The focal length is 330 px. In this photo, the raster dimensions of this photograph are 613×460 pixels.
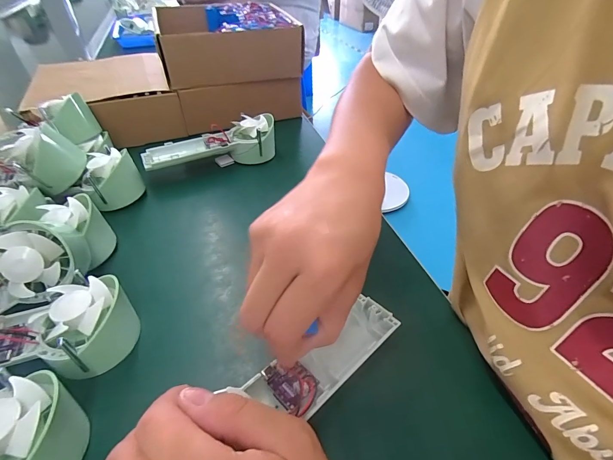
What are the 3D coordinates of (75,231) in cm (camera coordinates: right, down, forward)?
(-20.0, 0.2, 28.7)

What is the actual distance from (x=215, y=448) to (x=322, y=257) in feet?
0.31

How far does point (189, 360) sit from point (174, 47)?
396mm

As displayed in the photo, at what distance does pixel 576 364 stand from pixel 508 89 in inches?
6.79

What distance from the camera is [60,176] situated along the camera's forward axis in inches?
13.71

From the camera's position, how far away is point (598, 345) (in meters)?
0.20

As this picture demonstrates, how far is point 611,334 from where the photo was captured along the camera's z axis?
0.19 m

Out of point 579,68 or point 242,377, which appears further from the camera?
point 242,377

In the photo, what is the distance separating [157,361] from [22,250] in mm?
124

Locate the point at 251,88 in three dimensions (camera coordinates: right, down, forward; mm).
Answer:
(-85, -219, 514)

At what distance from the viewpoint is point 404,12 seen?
295mm

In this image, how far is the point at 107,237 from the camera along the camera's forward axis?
329 mm

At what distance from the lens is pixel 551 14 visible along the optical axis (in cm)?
17.9

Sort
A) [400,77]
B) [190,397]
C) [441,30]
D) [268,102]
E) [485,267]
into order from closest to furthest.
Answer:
[190,397] → [485,267] → [441,30] → [400,77] → [268,102]

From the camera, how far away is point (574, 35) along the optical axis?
174 millimetres

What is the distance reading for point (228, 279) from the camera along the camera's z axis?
0.31m

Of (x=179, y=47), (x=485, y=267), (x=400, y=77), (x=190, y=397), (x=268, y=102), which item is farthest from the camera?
(x=268, y=102)

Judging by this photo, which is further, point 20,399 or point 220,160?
point 220,160

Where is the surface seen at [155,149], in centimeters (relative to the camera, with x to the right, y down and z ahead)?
(-19.4, -10.3, 42.8)

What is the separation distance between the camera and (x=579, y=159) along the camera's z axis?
189 mm

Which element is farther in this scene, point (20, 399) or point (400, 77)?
point (400, 77)

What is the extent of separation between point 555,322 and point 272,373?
0.601ft

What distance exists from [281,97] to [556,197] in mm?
462
